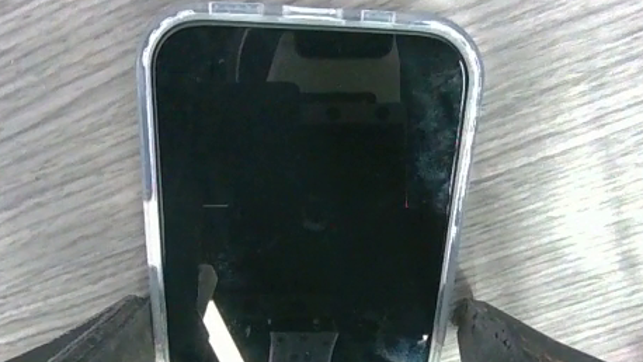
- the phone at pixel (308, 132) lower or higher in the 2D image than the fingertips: higher
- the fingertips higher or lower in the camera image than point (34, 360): higher
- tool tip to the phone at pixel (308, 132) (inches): 1.9
